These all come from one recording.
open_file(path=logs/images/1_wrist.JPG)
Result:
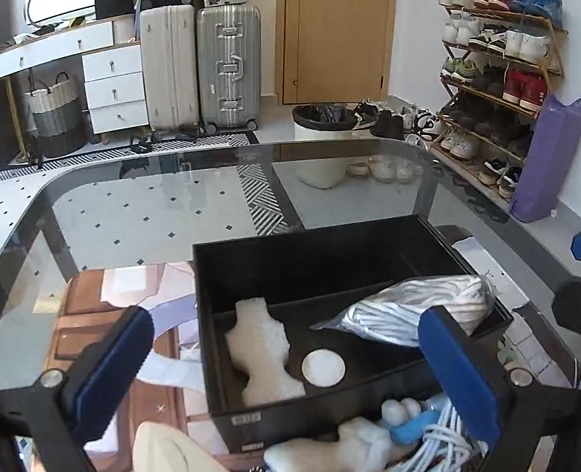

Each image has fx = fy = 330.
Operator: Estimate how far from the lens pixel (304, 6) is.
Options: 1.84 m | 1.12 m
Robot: 1.84 m
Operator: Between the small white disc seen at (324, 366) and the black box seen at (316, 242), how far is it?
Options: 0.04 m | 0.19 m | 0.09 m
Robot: 0.09 m
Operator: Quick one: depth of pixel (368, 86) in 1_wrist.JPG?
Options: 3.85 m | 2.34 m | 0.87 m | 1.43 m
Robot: 2.34 m
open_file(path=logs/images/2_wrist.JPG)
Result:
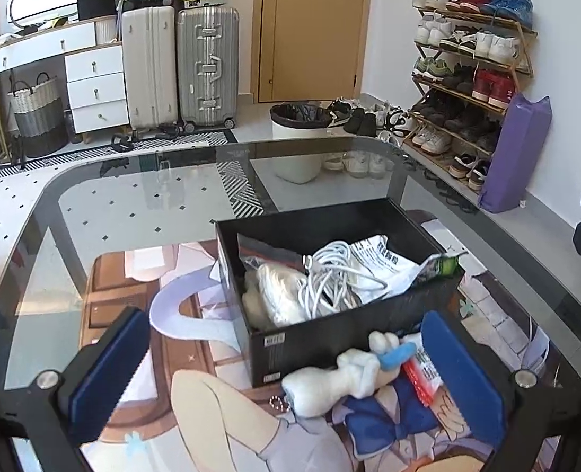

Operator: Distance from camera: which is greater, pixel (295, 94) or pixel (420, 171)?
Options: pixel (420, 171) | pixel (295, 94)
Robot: pixel (295, 94)
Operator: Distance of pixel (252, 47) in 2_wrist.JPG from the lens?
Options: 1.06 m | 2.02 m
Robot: 2.02 m
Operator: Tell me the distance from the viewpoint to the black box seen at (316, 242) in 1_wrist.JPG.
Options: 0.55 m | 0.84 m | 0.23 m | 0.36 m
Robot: 0.23 m
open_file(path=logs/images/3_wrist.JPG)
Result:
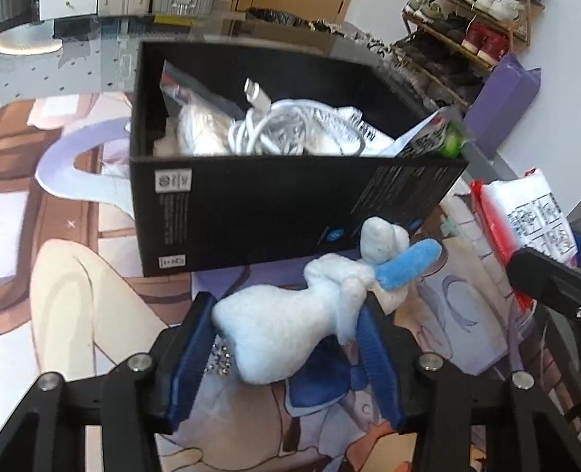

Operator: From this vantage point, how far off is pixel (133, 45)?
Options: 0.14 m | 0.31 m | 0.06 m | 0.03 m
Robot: 0.31 m
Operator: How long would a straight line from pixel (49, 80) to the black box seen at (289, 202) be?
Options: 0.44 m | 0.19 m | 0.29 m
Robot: 0.29 m
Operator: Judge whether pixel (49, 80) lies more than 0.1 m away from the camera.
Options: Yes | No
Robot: Yes
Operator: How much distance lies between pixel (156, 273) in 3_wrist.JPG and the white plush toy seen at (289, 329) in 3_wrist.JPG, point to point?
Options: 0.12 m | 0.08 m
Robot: 0.08 m
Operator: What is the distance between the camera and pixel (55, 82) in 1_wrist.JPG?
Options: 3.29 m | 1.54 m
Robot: 1.54 m
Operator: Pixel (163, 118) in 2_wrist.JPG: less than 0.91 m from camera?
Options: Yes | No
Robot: No
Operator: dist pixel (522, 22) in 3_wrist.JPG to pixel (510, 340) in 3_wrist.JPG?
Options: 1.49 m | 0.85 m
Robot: 1.49 m
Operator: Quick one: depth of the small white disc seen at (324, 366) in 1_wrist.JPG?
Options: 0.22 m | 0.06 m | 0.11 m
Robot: 0.22 m
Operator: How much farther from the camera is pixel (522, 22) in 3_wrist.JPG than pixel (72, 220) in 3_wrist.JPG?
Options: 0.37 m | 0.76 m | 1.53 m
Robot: 0.76 m
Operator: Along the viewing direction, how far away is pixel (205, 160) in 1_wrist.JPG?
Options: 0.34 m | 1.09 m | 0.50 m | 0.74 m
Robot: 0.50 m
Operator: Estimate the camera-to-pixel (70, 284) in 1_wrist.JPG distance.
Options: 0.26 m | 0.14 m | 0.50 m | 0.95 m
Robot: 0.26 m
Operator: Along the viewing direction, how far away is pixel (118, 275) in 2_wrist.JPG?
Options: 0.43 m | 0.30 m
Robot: 0.30 m
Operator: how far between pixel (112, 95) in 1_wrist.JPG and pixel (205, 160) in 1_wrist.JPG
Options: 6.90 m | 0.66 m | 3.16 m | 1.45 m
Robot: 1.45 m
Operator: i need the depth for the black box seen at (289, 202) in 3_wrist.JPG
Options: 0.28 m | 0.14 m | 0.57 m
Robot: 0.14 m
